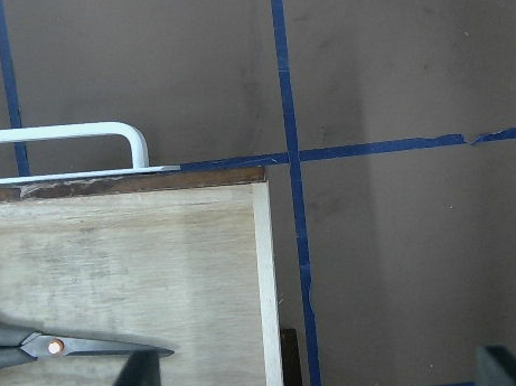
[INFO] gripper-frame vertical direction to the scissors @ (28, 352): Down.
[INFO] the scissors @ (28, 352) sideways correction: Left 18.1 centimeters.
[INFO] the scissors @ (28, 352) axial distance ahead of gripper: 18.5 centimeters.
